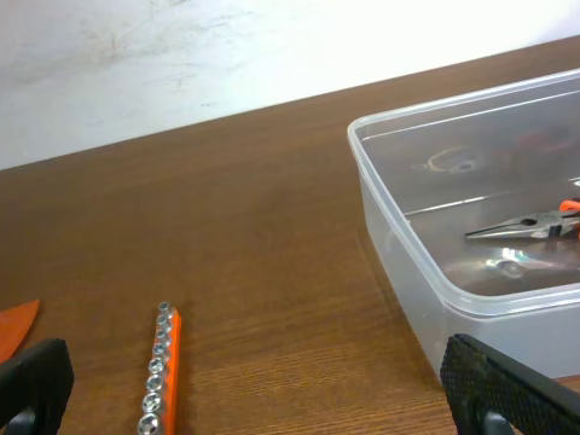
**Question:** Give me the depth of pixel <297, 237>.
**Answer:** 0.366 m

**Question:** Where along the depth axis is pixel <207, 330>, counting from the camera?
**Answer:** 0.299 m

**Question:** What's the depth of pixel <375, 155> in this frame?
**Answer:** 0.315 m

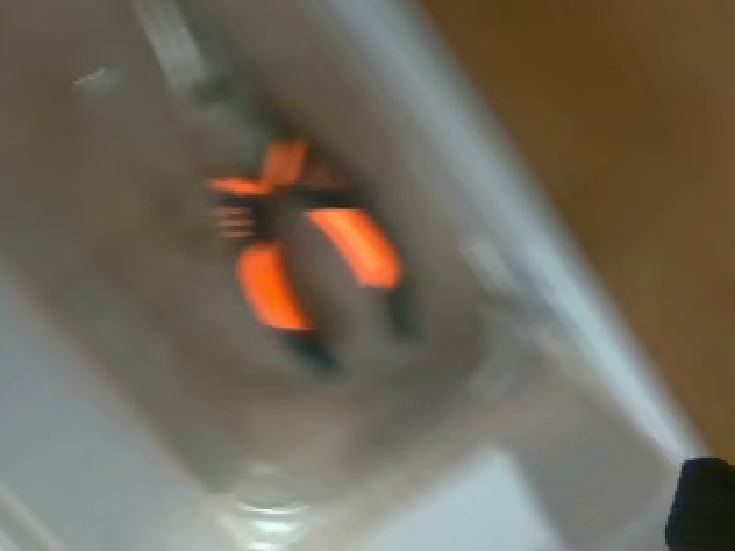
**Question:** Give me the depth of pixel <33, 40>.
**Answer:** 0.280 m

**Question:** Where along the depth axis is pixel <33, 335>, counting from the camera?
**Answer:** 0.310 m

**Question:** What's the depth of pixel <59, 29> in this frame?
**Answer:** 0.280 m

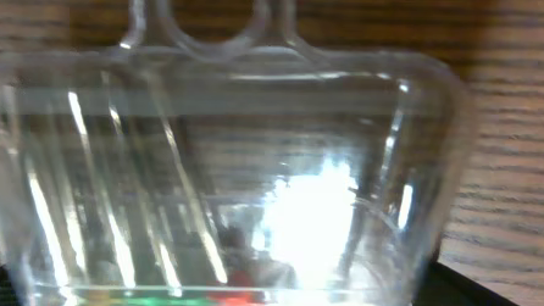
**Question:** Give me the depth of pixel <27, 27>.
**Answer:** 0.060 m

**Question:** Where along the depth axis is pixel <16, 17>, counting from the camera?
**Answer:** 0.059 m

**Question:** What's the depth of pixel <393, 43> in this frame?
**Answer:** 0.069 m

